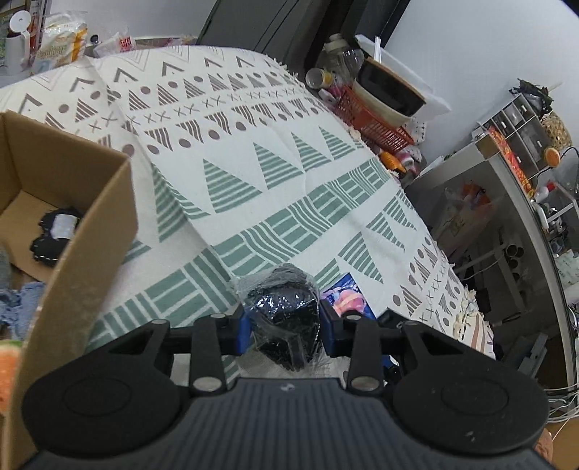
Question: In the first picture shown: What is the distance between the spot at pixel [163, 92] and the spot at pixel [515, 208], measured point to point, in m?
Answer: 0.627 m

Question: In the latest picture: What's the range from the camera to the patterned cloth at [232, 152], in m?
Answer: 0.313 m

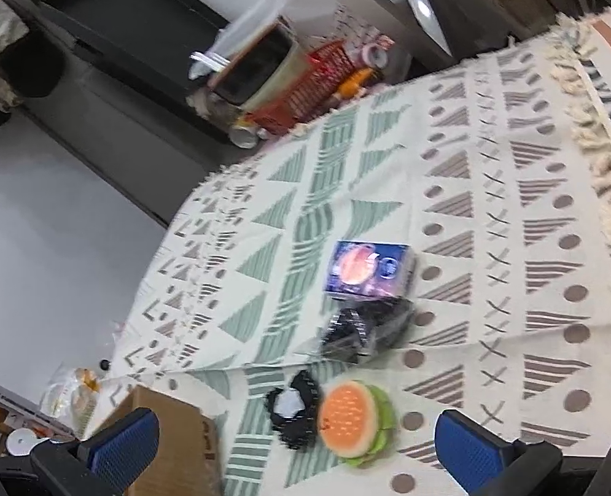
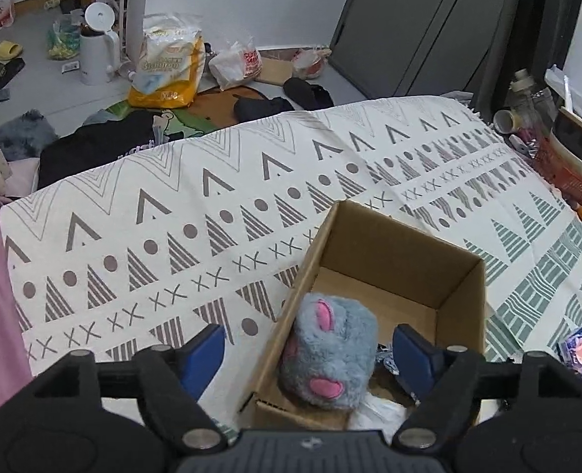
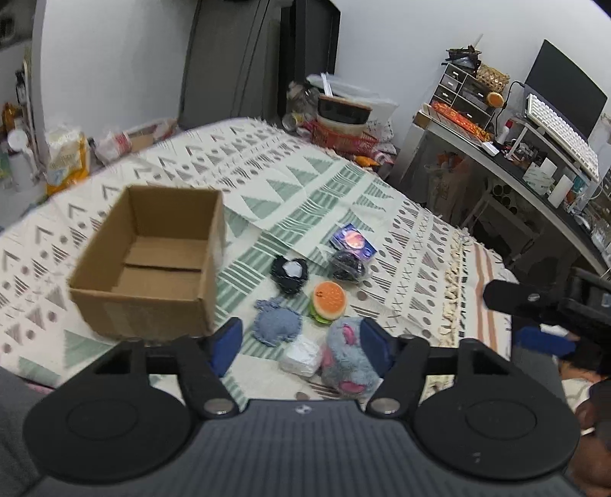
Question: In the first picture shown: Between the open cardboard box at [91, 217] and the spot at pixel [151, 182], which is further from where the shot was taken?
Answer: the spot at pixel [151, 182]

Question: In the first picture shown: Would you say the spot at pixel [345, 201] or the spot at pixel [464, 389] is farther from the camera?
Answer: the spot at pixel [345, 201]

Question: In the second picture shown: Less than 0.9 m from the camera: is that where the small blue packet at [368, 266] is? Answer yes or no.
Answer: yes

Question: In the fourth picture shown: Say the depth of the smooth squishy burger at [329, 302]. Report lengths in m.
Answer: 0.364 m

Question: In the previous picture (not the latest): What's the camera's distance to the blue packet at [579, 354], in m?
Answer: 0.336 m

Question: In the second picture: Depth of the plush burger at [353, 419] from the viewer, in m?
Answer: 0.290 m

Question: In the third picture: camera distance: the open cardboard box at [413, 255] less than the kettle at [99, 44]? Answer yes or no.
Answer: yes

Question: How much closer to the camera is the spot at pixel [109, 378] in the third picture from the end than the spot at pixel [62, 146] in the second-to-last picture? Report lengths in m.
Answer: 0.158 m

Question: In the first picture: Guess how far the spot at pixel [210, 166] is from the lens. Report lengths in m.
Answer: 0.286 m

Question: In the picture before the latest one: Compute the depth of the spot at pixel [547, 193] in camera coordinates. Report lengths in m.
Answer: 0.572 m

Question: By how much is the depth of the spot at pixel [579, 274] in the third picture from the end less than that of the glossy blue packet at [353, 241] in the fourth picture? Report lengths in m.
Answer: 0.188 m

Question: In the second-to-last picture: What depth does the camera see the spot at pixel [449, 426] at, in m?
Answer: 0.061 m

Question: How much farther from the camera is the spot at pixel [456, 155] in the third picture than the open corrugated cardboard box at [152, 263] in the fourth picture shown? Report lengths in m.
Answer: 0.194 m

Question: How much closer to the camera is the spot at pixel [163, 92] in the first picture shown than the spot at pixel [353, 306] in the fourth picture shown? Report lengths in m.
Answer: 0.096 m

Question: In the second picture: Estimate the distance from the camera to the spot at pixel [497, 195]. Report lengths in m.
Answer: 0.372 m

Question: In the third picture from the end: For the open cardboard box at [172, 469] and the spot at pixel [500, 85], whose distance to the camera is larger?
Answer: the spot at pixel [500, 85]

